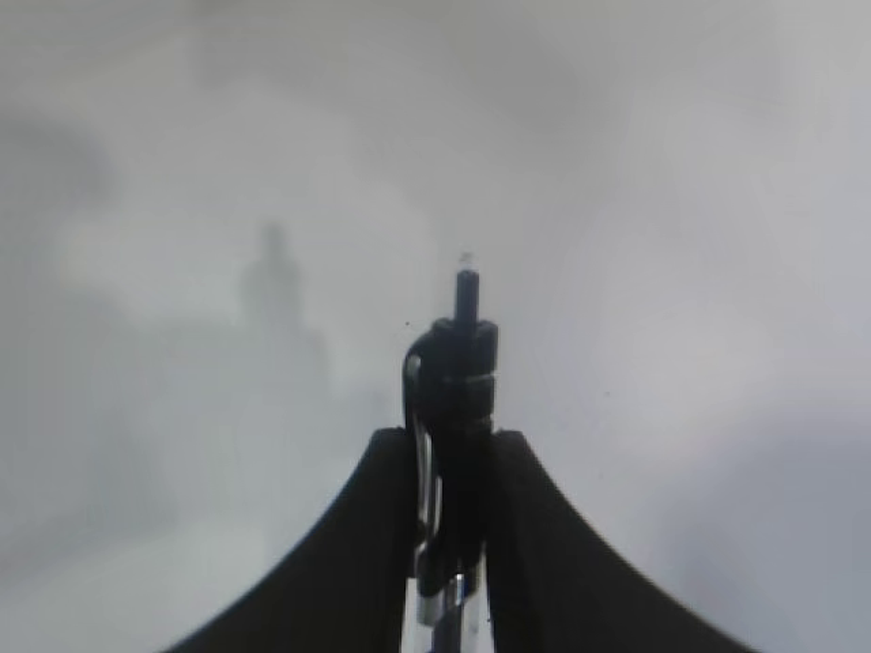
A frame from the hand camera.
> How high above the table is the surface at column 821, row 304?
About 0 mm.
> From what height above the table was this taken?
About 203 mm.
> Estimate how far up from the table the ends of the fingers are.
About 84 mm.
